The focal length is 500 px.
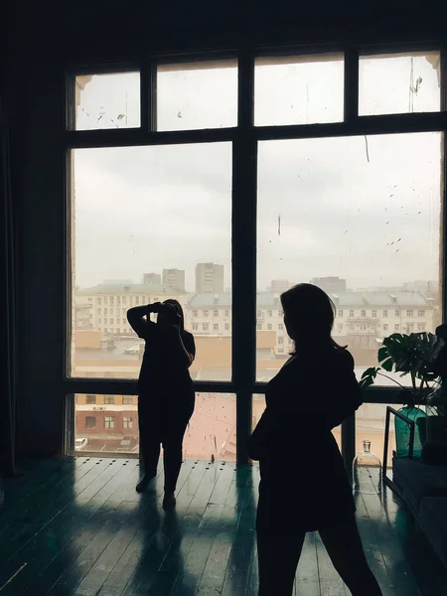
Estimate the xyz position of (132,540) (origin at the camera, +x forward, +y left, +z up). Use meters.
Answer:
(2.89, 0.53, -1.41)

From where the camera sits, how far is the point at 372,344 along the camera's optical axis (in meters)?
4.24

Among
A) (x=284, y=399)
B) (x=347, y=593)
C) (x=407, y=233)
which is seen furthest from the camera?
(x=407, y=233)

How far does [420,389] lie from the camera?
374cm

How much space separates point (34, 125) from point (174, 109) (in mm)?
1306

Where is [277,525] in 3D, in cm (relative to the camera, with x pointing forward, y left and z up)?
(146, -16, -67)

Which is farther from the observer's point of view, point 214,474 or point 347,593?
point 214,474

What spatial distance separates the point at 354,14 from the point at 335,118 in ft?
2.75

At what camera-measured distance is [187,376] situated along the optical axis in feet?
11.1

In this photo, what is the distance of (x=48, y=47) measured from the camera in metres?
4.51

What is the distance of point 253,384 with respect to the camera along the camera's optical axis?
14.3 feet

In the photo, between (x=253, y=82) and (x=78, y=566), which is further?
(x=253, y=82)

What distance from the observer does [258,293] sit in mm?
4395

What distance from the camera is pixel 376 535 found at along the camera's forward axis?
296cm

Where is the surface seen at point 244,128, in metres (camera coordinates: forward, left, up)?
(4.30, -0.19, 1.47)

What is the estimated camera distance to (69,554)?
108 inches

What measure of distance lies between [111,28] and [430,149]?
2975 mm

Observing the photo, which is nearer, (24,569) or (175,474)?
(24,569)

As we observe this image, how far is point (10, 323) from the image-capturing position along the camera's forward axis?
411cm

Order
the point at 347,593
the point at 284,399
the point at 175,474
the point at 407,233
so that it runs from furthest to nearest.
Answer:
the point at 407,233
the point at 175,474
the point at 347,593
the point at 284,399

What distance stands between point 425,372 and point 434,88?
236 cm

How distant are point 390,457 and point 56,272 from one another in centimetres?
336

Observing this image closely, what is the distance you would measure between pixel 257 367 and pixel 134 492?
147 centimetres
